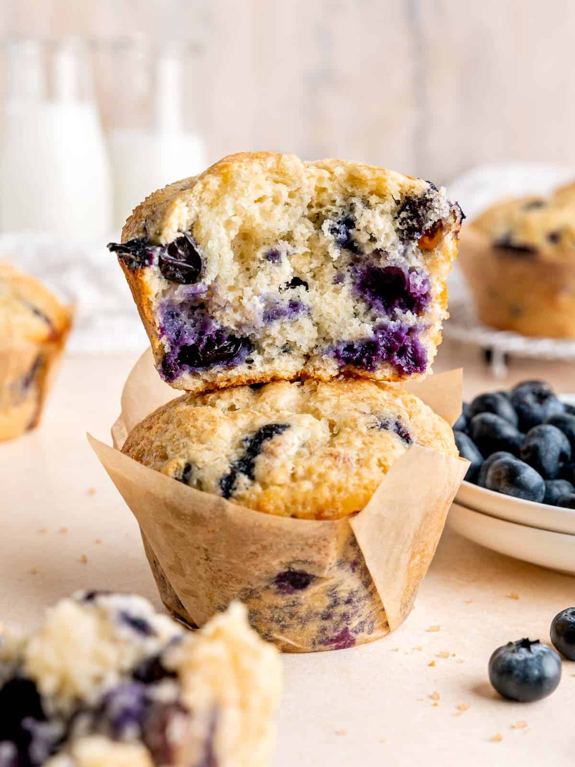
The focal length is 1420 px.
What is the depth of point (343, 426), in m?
0.329
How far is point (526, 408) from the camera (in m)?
0.417
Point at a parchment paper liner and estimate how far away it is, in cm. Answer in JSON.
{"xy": [291, 552], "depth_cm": 31.1}
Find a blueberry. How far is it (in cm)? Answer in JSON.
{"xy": [524, 670], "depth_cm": 30.5}
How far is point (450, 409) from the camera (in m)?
0.385
